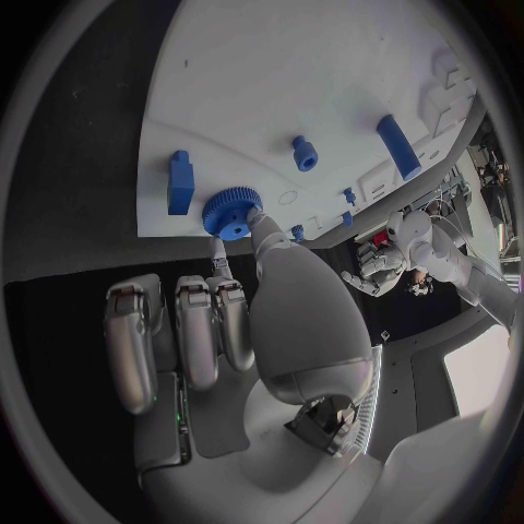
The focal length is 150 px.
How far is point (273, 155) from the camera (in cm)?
10.2
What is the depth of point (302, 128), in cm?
8.3
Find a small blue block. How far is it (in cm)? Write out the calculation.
Pixel: (179, 181)
Endpoints: (180, 151), (180, 214)
Size in the image = 214 - 151 = 63 px
Real size ~ 3.1 cm
Distance = focal length * real size / size in the image = 150 * 3.1 / 63 = 7.4 cm
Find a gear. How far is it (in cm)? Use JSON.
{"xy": [231, 211], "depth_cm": 13.0}
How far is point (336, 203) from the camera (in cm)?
22.3
